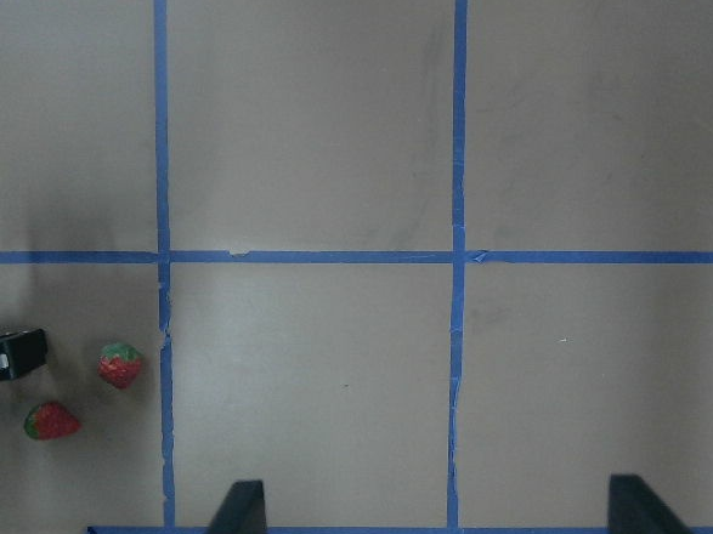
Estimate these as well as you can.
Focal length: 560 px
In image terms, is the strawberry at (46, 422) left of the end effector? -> yes
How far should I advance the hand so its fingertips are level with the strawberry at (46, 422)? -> about 27.6 cm
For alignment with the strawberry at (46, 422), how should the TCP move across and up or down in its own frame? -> 28.8 cm left, 7.9 cm down
